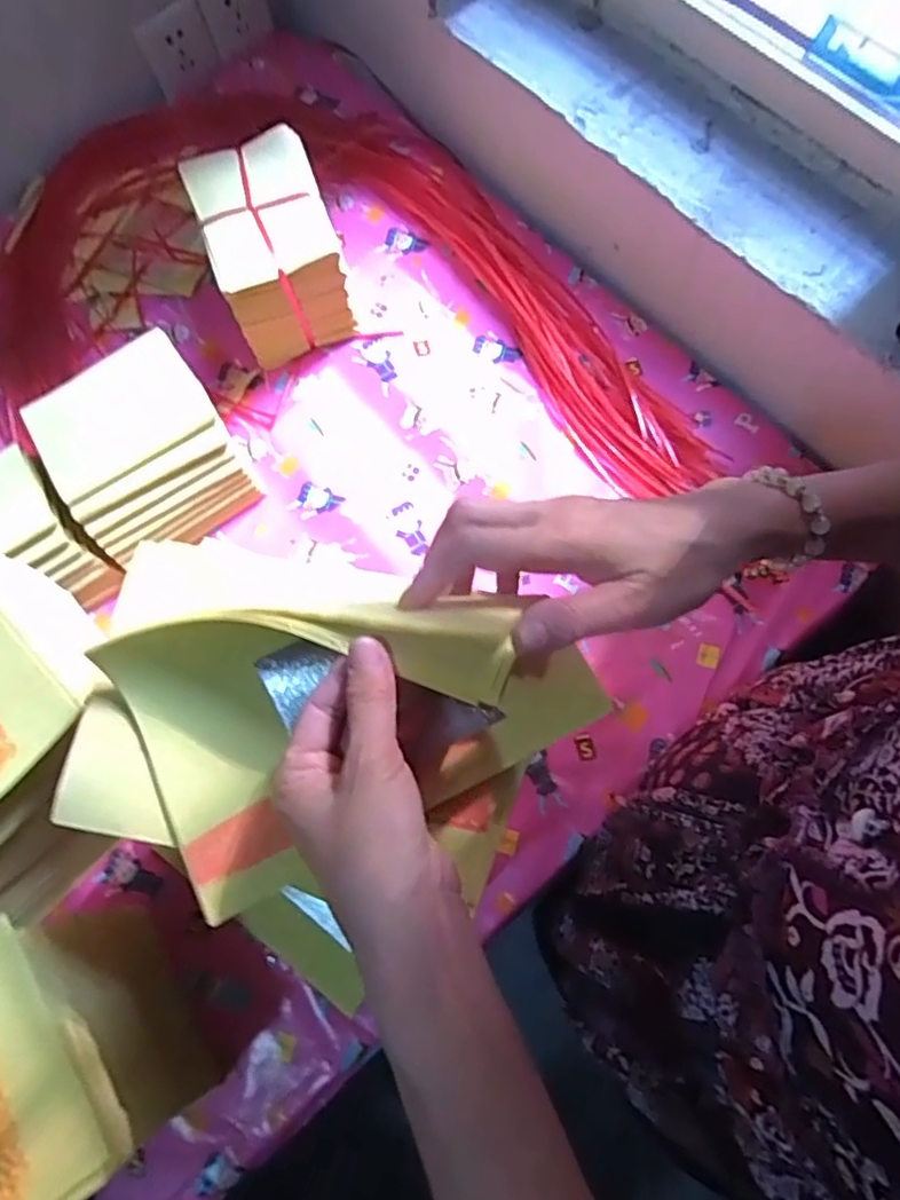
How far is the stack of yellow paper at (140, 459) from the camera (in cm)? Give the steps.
Edges: (88, 367), (191, 542)
Actual size ≈ 20.3 cm
Apparent size = sqrt((191 - 88)^2 + (542 - 367)^2) = 203 px
Focal length ≈ 680 px
Depth = focal length * actual size / apparent size = 680 * 20.3 / 203 = 68.0 cm
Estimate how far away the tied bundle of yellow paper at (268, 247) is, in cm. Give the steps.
Edges: (221, 150), (298, 359)
Actual size ≈ 23.6 cm
Apparent size = sqrt((298 - 221)^2 + (359 - 150)^2) = 223 px
Depth = focal length * actual size / apparent size = 680 * 23.6 / 223 = 72.0 cm
